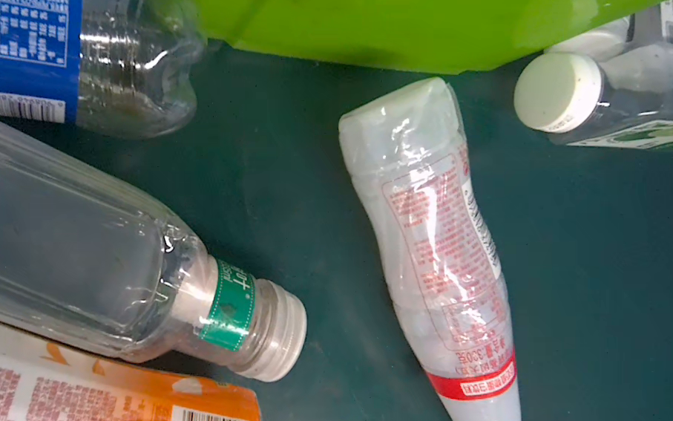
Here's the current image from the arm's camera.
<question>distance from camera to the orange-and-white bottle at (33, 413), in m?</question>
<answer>0.141 m</answer>
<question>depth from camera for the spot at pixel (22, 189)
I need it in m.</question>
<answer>0.142 m</answer>
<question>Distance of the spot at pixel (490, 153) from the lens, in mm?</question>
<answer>329 mm</answer>
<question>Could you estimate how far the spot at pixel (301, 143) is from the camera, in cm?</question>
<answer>26.2 cm</answer>
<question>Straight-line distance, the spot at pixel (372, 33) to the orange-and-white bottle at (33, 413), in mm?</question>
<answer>204 mm</answer>
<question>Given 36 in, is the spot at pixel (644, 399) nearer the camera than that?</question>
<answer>Yes</answer>
